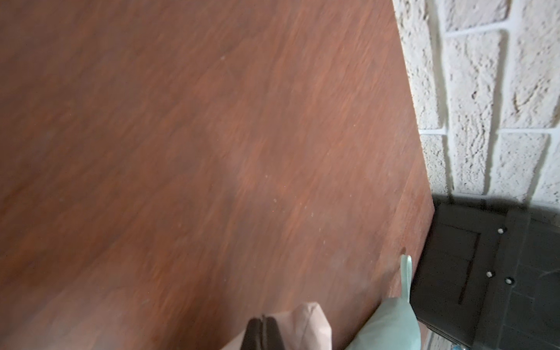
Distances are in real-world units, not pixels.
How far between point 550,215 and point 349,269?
373 millimetres

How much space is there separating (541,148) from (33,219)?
425mm

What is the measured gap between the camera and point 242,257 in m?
0.129

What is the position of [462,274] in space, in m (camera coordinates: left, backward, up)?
(-0.267, -0.398, -0.137)

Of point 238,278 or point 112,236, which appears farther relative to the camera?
point 238,278

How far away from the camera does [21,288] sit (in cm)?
6.6

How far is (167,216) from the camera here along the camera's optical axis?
0.095m

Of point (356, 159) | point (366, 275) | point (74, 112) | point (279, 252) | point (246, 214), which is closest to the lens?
point (74, 112)

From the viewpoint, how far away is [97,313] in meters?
0.082

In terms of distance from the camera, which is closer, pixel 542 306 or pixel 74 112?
pixel 74 112

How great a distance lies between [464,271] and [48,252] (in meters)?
0.483

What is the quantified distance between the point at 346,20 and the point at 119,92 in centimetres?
13.8

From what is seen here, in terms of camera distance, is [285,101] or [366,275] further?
[366,275]

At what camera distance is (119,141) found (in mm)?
79

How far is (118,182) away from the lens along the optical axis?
8.0 centimetres

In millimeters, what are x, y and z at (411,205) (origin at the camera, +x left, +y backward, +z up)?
(-165, -342, -37)

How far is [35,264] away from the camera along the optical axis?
68 millimetres

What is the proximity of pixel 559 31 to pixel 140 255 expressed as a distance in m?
0.304

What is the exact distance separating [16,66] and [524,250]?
1.700ft

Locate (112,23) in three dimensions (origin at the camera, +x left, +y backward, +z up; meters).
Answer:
(0.049, -0.073, 0.041)

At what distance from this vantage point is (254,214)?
0.130 meters

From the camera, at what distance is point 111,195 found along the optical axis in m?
0.080

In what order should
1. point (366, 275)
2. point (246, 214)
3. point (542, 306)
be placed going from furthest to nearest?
point (542, 306) → point (366, 275) → point (246, 214)
